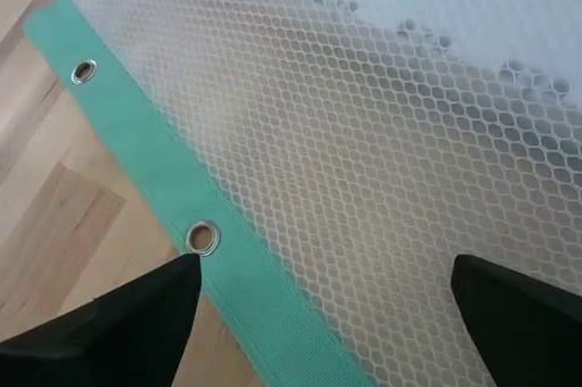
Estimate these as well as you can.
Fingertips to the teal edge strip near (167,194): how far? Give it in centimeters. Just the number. 8
